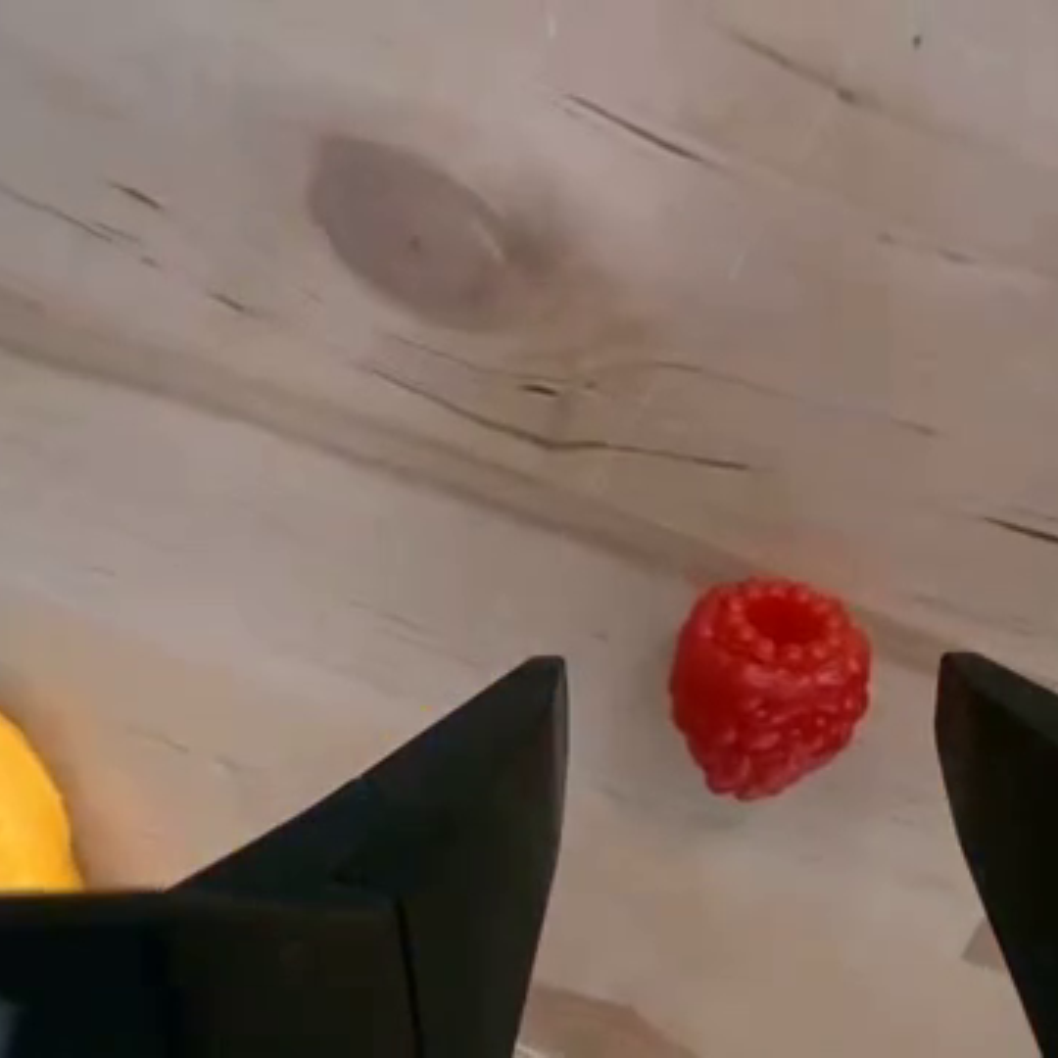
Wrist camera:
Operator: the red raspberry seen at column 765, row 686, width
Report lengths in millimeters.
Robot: 24 millimetres.
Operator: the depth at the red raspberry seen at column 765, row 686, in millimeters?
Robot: 107 millimetres.
